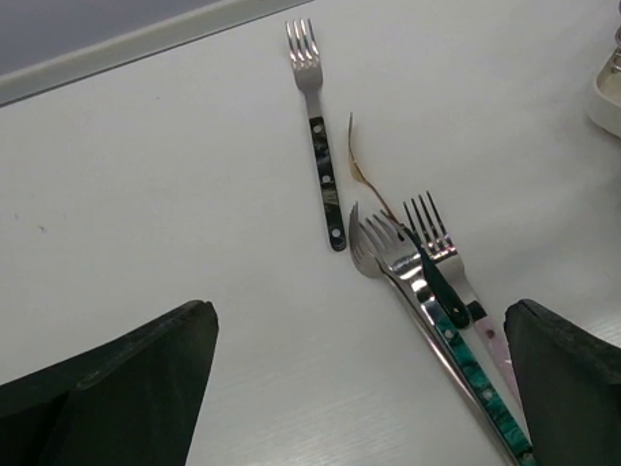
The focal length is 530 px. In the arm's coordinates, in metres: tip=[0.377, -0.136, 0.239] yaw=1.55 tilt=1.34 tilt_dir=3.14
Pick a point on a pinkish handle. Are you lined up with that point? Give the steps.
Pinkish handle: pixel (490, 334)
Spot straight below the gripper: (395, 421)
Gap right in the image ~ 0.067 m
Gap up in the image ~ 0.055 m
Image right, in the arm's axes = (cos(yaw), sin(yaw)) = (cos(1.55), sin(1.55)) = (0.021, 1.000)
Image up, in the arm's axes = (-sin(yaw), cos(yaw)) = (-1.000, 0.021)
Move = gap right * image right + gap up * image up = 0.067 * (0.021, 1.000) + 0.055 * (-1.000, 0.021) = (-0.054, 0.068) m
Target = tip + move = (0.377, -0.136) + (-0.054, 0.068) = (0.323, -0.068) m
Length of the move = sqrt((-0.054)**2 + 0.068**2) = 0.087 m
Lined up (within 0.02 m)? 0.087 >= 0.02, so no
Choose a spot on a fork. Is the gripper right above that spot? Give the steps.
Fork: pixel (300, 30)
Spot straight below the gripper: (395, 421)
Gap right in the image ~ -0.079 m
Gap up in the image ~ 0.336 m
Image right, in the arm's axes = (cos(yaw), sin(yaw)) = (cos(1.55), sin(1.55)) = (0.021, 1.000)
Image up, in the arm's axes = (-sin(yaw), cos(yaw)) = (-1.000, 0.021)
Move = gap right * image right + gap up * image up = -0.079 * (0.021, 1.000) + 0.336 * (-1.000, 0.021) = (-0.338, -0.072) m
Target = tip + move = (0.377, -0.136) + (-0.338, -0.072) = (0.039, -0.208) m
Length of the move = sqrt((-0.338)**2 + (-0.072)**2) = 0.346 m
Lined up (within 0.02 m)? 0.346 >= 0.02, so no
